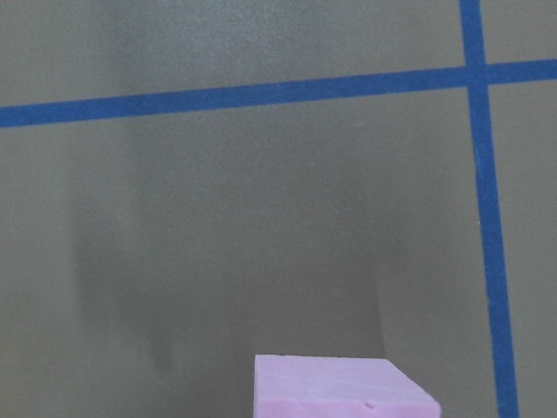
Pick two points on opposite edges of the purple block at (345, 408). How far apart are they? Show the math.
True span ~ 5.9 cm
Edges: (254, 408), (440, 408)
Span in the image = 440 - 254 = 186 px
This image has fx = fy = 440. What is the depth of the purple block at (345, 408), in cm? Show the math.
Depth = focal length * true span / span in the image = 440 * 5.9 / 186 = 14.0 cm
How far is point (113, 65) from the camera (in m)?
0.21
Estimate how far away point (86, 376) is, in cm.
21.0
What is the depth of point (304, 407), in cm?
13.8
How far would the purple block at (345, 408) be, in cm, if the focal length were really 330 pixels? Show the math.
Depth = focal length * true span / span in the image = 330 * 5.9 / 186 = 10.5 cm
